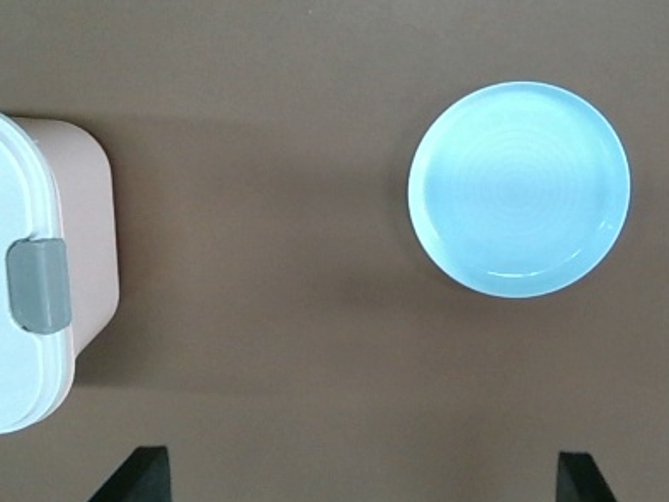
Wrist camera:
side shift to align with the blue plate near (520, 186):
Right by 11 cm.
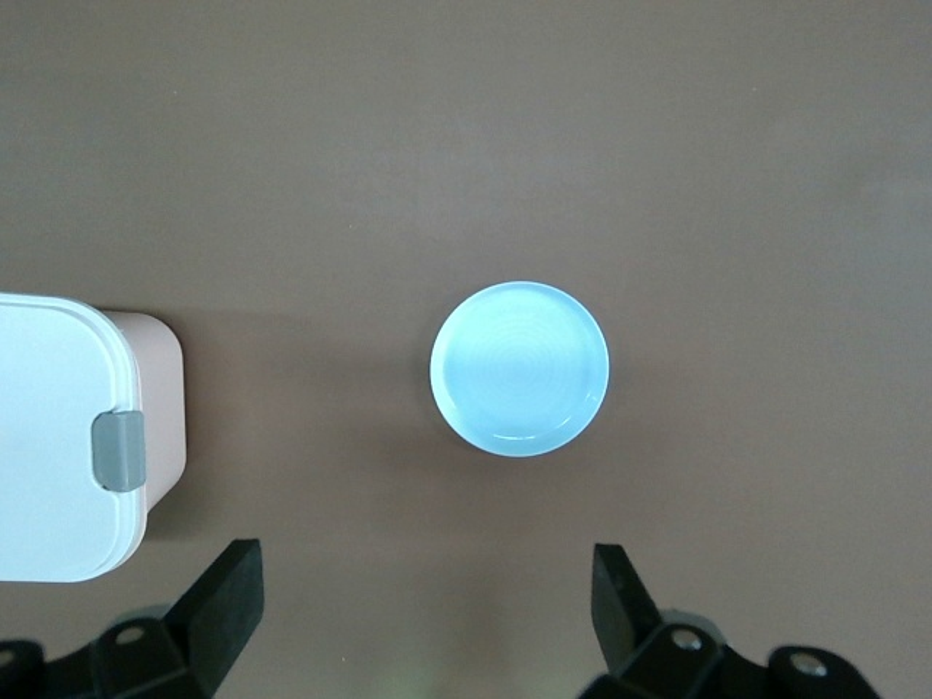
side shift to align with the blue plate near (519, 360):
Right by 7 cm.
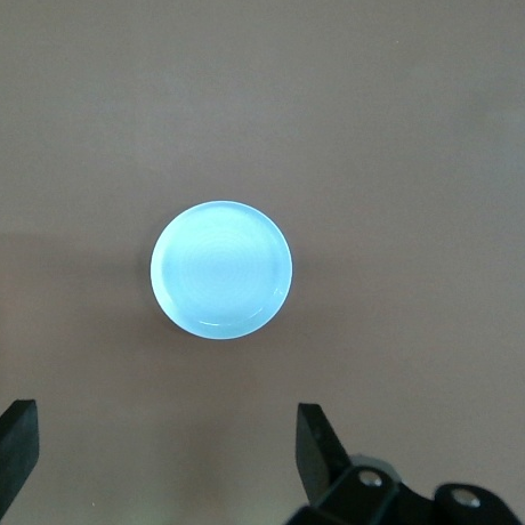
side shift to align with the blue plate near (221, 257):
Right by 4 cm.
